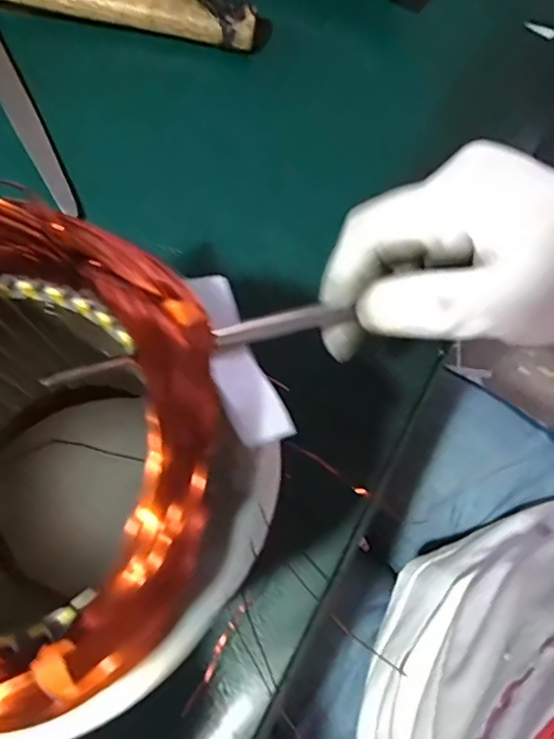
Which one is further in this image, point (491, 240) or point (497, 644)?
point (497, 644)

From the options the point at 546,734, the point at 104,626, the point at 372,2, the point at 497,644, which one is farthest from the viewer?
the point at 372,2

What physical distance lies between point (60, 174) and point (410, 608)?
0.379 metres

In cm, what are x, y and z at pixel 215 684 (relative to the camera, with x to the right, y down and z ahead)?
(-3.2, 16.4, 27.8)

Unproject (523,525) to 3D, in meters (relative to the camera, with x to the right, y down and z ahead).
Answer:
(0.188, 0.119, 0.421)

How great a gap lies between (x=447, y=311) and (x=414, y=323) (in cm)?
1.1

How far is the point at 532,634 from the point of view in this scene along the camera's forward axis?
25.2 cm

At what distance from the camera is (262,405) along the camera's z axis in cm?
16.0

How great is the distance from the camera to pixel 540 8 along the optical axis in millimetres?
398

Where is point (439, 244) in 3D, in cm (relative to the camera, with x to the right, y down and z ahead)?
(5.5, -4.2, 19.4)

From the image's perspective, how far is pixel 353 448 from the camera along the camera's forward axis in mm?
302

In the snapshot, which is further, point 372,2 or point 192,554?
point 372,2

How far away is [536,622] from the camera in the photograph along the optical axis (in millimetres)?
258

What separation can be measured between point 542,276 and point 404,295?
0.046m

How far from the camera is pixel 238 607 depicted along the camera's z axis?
0.286 m

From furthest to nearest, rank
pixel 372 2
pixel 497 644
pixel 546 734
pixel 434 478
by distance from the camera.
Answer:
pixel 434 478 > pixel 372 2 > pixel 497 644 > pixel 546 734

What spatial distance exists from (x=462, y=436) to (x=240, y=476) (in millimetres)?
385

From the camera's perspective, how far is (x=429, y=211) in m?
0.195

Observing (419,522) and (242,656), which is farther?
(419,522)

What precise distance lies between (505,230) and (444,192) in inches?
0.95

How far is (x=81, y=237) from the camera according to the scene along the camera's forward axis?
0.486 ft

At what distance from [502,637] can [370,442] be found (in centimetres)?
11.6

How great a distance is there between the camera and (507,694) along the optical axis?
0.759 ft
